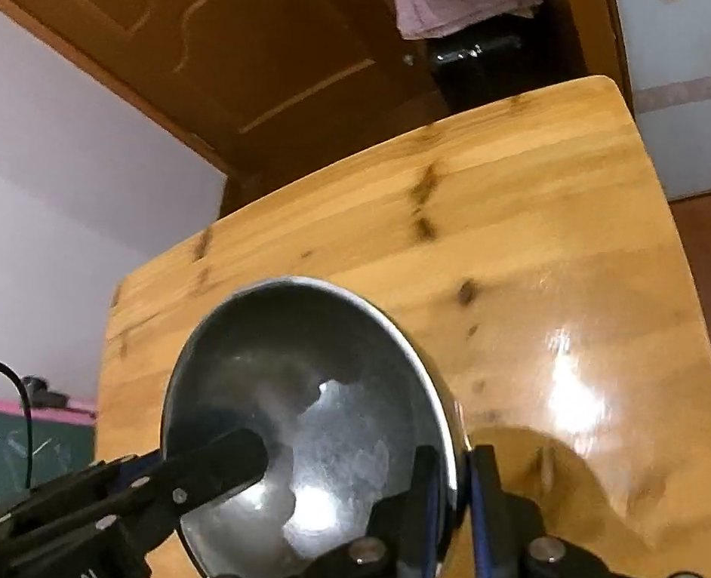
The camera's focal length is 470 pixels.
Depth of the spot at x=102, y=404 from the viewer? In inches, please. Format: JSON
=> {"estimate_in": 21.6}
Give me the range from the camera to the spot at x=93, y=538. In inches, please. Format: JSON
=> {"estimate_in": 3.6}
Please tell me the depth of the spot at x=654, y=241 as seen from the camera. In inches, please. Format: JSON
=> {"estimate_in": 9.3}
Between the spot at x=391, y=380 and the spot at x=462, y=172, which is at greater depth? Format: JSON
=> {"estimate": "spot at x=462, y=172"}
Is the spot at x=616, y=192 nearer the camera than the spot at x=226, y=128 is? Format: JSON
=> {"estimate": true}
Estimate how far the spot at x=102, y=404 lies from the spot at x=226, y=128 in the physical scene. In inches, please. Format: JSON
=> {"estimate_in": 48.3}
